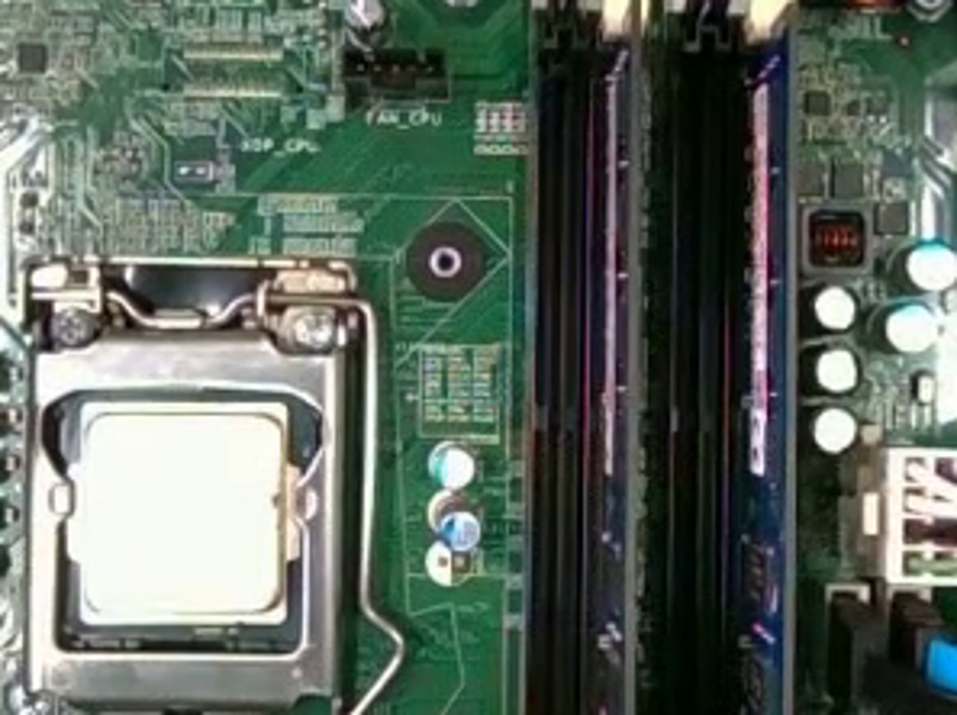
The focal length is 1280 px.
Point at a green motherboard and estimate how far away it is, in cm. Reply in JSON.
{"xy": [252, 43], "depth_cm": 19.6}
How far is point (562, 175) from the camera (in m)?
0.194
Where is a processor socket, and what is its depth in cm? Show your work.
Location: (185, 510)
Endpoints: (178, 404), (178, 623)
Size in the image = 623 − 404 = 219 px
True size ≈ 3.2 cm
Distance from the camera = focal length × true size ÷ size in the image = 1280 × 3.2 ÷ 219 = 18.7 cm
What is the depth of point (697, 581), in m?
0.190
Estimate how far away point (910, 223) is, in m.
0.196
